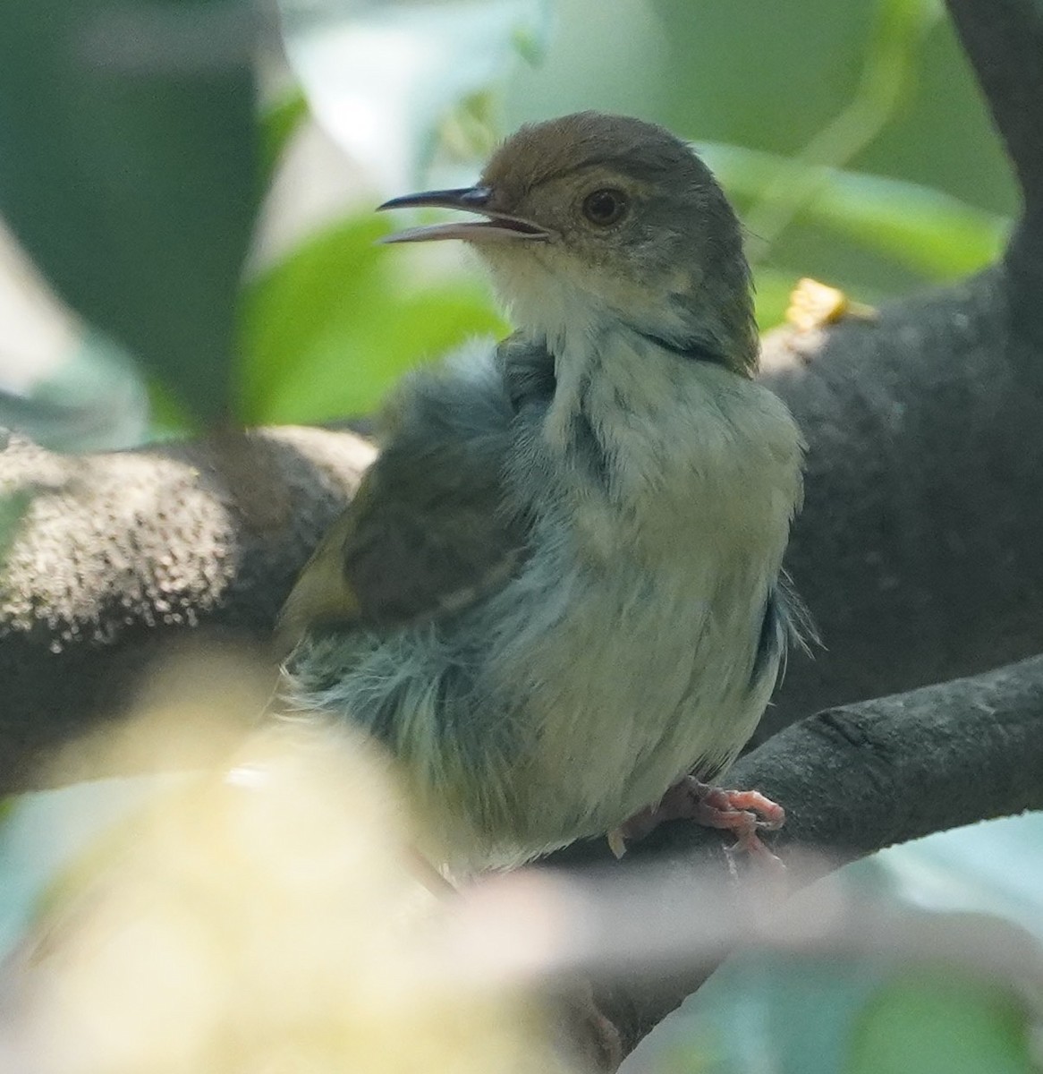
3D distance between the spot at pixel (10, 167) and the bird at (568, 520)	0.10 metres
camera depth of the bird at (568, 520)	0.21 metres
proximity winner the spot at pixel (881, 323) vs the spot at pixel (667, 756)	the spot at pixel (667, 756)
the spot at pixel (10, 167) distance from lens	0.12 metres
the spot at pixel (997, 645) observed depth	0.29 metres
the spot at pixel (997, 645) to the spot at pixel (667, 756) dist	0.09 metres
